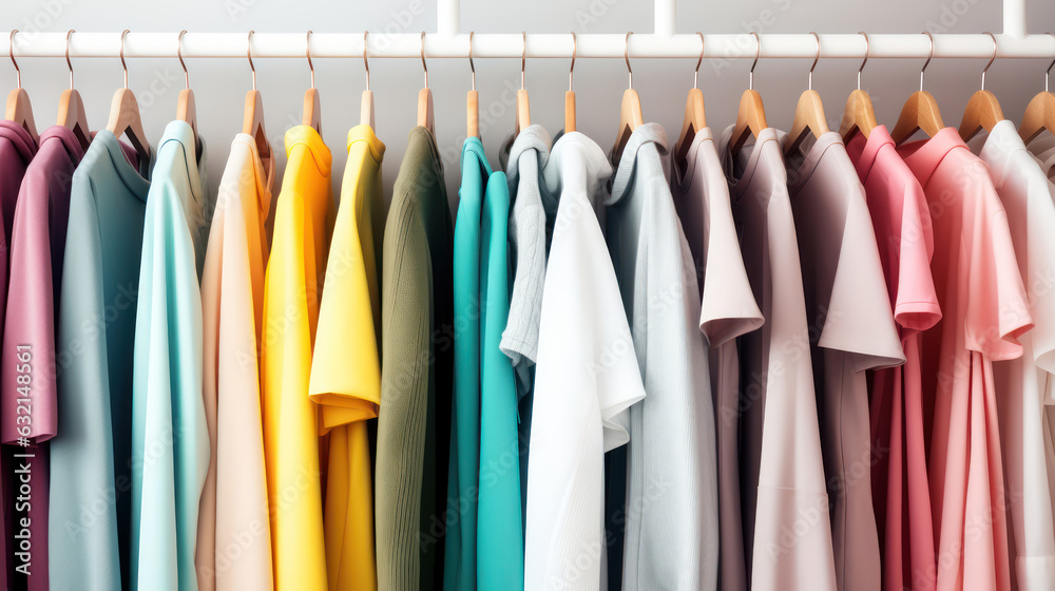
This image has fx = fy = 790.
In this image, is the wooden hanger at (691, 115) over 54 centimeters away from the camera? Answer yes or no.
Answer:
Yes.
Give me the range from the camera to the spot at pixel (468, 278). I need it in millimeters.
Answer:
About 984 millimeters.
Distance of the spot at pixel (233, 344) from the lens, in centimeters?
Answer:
Somewhere near 93.3 centimeters.
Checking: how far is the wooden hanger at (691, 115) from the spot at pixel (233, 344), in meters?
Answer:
Around 0.694 meters.
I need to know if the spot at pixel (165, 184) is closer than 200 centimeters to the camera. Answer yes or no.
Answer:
Yes.
